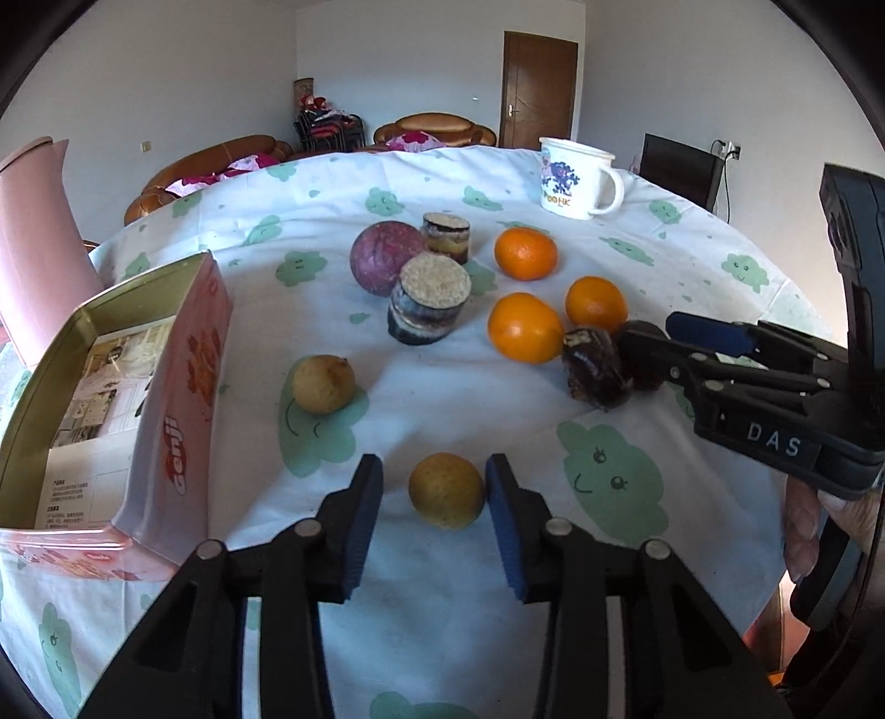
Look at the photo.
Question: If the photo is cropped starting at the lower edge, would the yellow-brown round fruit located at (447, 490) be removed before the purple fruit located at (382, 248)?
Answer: yes

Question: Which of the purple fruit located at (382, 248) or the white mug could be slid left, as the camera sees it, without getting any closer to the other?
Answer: the purple fruit

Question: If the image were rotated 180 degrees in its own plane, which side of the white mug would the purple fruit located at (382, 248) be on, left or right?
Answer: right

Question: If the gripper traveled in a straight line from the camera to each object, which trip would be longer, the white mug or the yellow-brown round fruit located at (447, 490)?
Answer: the white mug

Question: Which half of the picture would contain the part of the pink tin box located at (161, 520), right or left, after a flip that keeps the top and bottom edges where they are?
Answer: right

